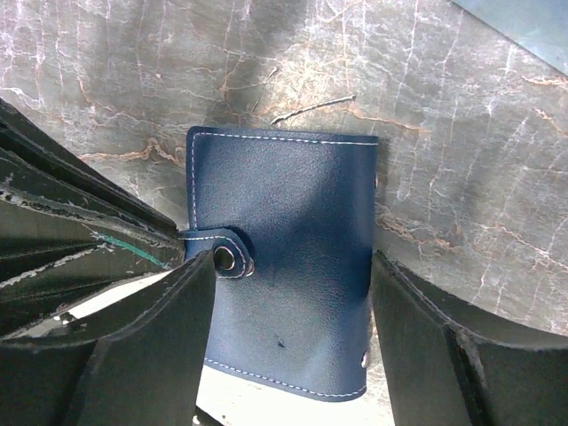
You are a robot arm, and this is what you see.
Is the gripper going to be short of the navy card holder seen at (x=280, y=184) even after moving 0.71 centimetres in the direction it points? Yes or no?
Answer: yes
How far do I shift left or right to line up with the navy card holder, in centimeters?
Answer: left by 0.4
